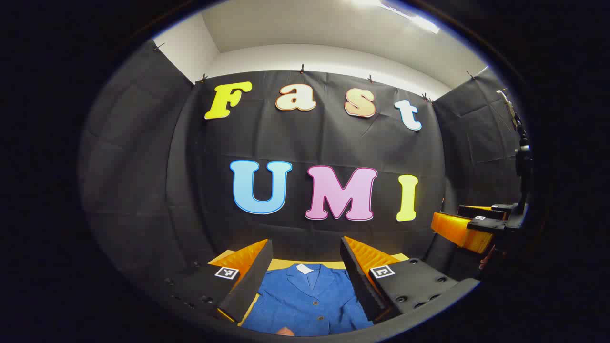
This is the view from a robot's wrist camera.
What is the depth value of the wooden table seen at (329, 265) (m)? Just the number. 0.719
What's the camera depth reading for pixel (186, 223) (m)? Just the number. 0.681
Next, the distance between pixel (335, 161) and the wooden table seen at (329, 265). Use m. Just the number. 0.658
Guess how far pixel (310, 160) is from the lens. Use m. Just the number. 0.752
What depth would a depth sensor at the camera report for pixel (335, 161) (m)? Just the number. 0.751
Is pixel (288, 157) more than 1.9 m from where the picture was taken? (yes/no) no
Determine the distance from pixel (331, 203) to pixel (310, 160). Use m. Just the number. 0.265
